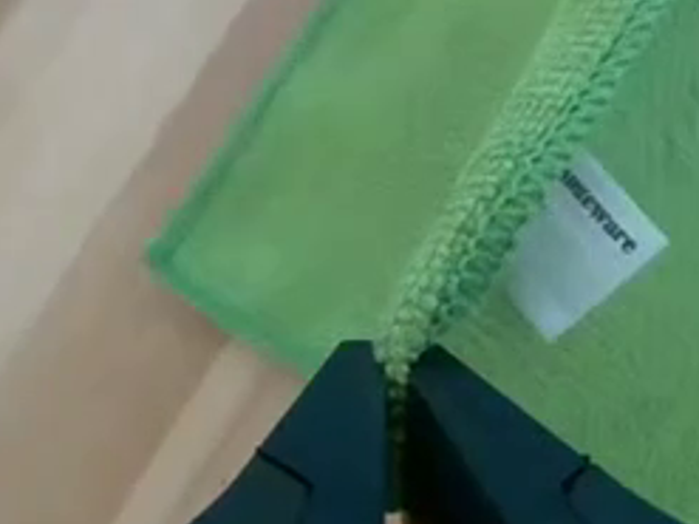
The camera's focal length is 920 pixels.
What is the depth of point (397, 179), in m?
0.196
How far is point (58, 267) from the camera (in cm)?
21.8
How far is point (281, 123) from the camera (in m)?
0.212
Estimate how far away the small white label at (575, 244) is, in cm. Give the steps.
Real span: about 2.9 cm
Opposite edges: (512, 300), (629, 197)
Span in pixels = sqrt((629 - 512)^2 + (300 - 197)^2) = 156 px
Depth = focal length * real span / span in pixels = 920 * 2.9 / 156 = 17.1 cm
